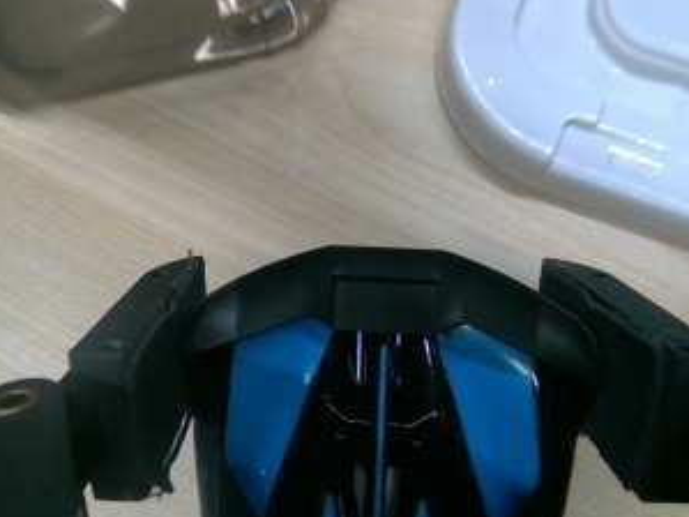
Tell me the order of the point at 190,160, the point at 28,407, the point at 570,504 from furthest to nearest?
the point at 190,160
the point at 570,504
the point at 28,407

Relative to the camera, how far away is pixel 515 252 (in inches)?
5.29

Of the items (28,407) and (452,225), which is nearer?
(28,407)

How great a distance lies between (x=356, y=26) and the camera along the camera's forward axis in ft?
0.498

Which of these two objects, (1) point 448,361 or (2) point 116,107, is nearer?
(1) point 448,361

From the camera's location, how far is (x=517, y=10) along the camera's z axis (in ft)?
0.452

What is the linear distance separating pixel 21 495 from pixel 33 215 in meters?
0.122

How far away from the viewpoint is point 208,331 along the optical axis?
0.249 ft

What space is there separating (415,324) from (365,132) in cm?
8.5

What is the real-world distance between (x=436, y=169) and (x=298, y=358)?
8.3cm

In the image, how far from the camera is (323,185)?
142 millimetres

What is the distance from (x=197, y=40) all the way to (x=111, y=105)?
0.033m

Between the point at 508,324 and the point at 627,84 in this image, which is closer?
the point at 508,324

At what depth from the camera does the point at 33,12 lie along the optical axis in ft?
0.526

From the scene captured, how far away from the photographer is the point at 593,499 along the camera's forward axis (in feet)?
0.395

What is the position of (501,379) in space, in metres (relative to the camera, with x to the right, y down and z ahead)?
(0.023, 0.018, 0.074)

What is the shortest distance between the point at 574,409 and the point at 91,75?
0.526 feet

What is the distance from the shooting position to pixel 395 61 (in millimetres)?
148

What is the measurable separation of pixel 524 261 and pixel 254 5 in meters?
0.112

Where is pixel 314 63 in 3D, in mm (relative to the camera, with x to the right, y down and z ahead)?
(-9, -59, 150)

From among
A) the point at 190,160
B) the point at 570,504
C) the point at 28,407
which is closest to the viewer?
the point at 28,407

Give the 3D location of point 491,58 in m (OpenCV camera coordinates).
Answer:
(0.039, -0.053, 0.133)

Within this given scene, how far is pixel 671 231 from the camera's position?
0.428 feet
